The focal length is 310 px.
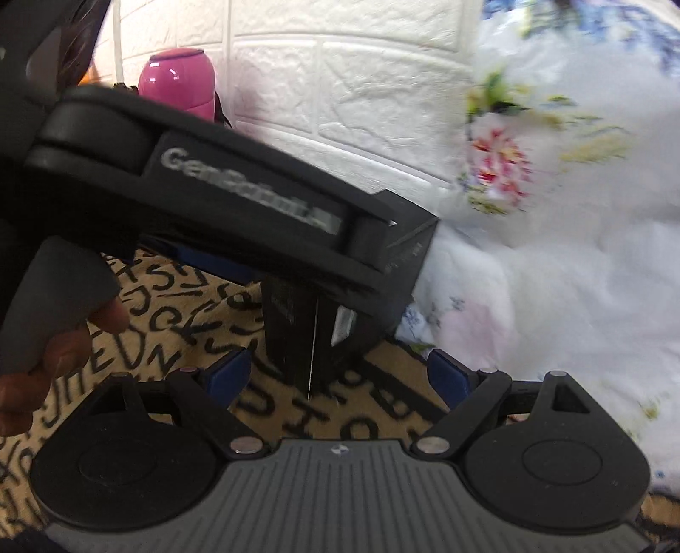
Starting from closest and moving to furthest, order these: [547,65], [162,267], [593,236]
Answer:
[547,65], [593,236], [162,267]

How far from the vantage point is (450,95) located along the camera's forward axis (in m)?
0.142

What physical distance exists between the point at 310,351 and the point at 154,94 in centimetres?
20.8

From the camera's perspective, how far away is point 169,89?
0.567 feet

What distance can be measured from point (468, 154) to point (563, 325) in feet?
0.374

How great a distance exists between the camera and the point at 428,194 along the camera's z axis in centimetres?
18.4

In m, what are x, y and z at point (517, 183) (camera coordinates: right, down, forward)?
(0.083, -0.044, 0.129)

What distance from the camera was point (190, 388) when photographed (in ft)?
0.254

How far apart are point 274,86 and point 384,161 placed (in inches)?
4.20

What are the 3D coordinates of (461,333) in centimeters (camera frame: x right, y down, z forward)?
(8.9, 4.1, 21.8)

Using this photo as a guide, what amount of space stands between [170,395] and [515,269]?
18.0cm

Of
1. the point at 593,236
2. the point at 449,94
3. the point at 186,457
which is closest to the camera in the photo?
the point at 186,457

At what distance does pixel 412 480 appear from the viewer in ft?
0.152

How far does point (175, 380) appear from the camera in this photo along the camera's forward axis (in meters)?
0.080

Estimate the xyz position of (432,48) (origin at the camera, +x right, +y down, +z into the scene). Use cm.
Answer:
(4.8, -12.1, 13.1)

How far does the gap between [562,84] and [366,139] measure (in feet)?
0.420

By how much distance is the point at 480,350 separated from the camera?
8.38 inches

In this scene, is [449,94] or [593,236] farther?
[449,94]

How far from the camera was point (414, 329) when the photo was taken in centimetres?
24.5

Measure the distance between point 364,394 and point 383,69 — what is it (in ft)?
0.662

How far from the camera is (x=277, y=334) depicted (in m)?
0.174

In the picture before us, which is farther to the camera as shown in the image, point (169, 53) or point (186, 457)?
point (169, 53)

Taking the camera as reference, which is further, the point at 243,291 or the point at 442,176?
the point at 243,291
